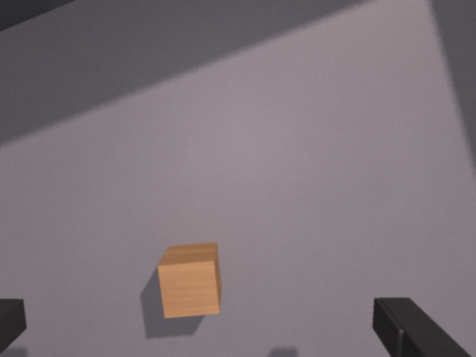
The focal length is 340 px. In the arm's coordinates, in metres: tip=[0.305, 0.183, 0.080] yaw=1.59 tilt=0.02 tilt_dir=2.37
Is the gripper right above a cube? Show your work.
Cube: at (190, 280)
Spot straight below the gripper: (205, 280)
Offset right in the picture ≈ -0.006 m
Offset up in the picture ≈ 0.000 m
Picture right, in the arm's axes = (cos(yaw), sin(yaw)) = (cos(1.59), sin(1.59)) = (-0.019, 1.000)
Picture up, in the arm's axes = (-sin(yaw), cos(yaw)) = (-1.000, -0.019)
Move = offset right × picture right + offset up × picture up = -0.006 × (-0.019, 1.000) + 0.000 × (-1.000, -0.019) = (0.000, -0.006) m
New position = tip + move = (0.305, 0.183) + (0.000, -0.006) = (0.305, 0.177) m
Distance to move = √(0.000² + (-0.006)²) = 0.006 m
Lined up (within 0.02 m)? 0.006 < 0.02, so yes
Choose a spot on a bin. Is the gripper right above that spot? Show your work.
Bin: at (240, 162)
Spot straight below the gripper: (205, 280)
Offset right in the picture ≈ 0.014 m
Offset up in the picture ≈ 0.043 m
Picture right, in the arm's axes = (cos(yaw), sin(yaw)) = (cos(1.59), sin(1.59)) = (-0.019, 1.000)
Picture up, in the arm's axes = (-sin(yaw), cos(yaw)) = (-1.000, -0.019)
Move = offset right × picture right + offset up × picture up = 0.014 × (-0.019, 1.000) + 0.043 × (-1.000, -0.019) = (-0.043, 0.013) m
New position = tip + move = (0.305, 0.183) + (-0.043, 0.013) = (0.262, 0.196) m
Distance to move = √((-0.043)² + 0.013²) = 0.045 m
Lined up (within 0.02 m)? 0.045 ≥ 0.02, so no
